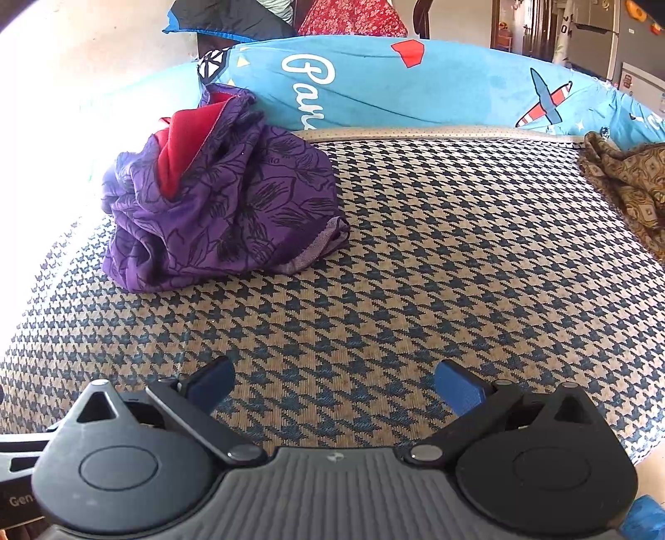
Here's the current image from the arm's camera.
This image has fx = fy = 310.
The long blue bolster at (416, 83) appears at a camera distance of 42.9 centimeters.
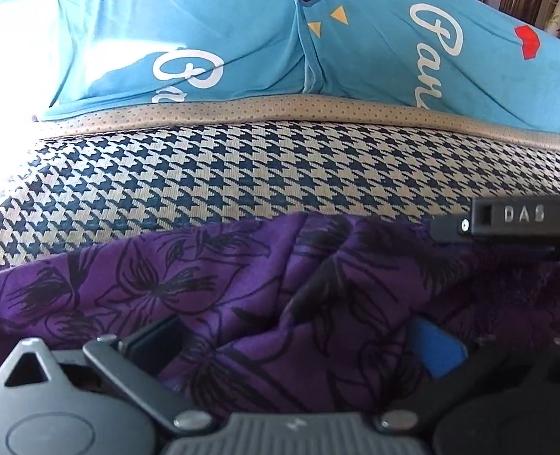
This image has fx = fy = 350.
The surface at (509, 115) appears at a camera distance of 41.8 centimeters.
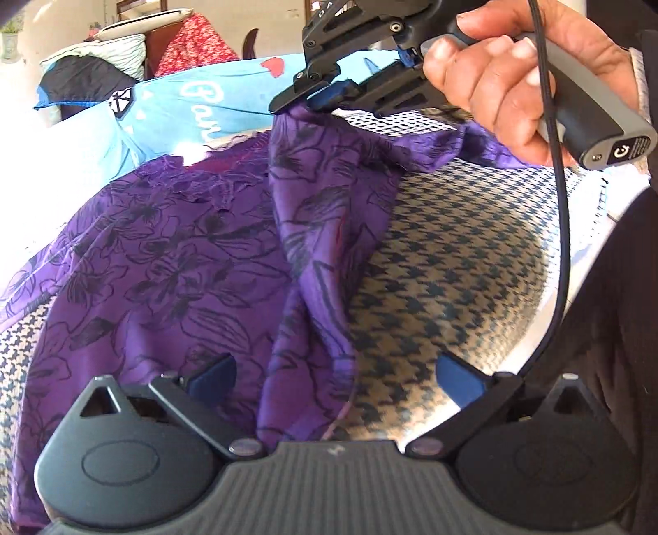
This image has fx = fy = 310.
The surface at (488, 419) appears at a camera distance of 6.8 centimeters.
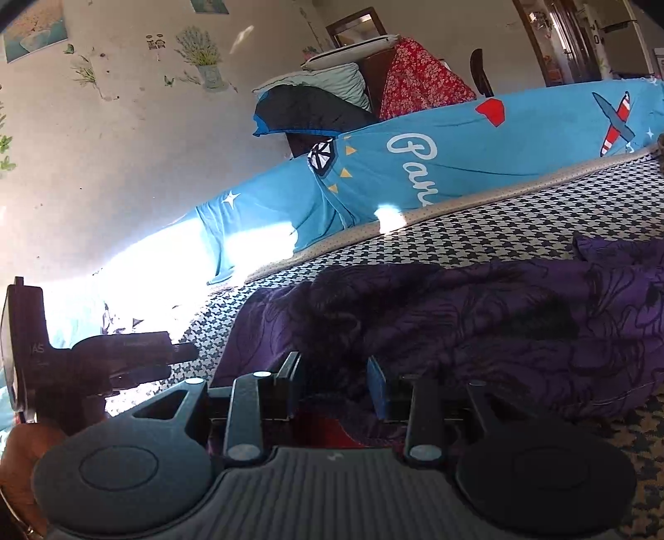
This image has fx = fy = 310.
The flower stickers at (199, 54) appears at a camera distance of 116.8 centimeters.
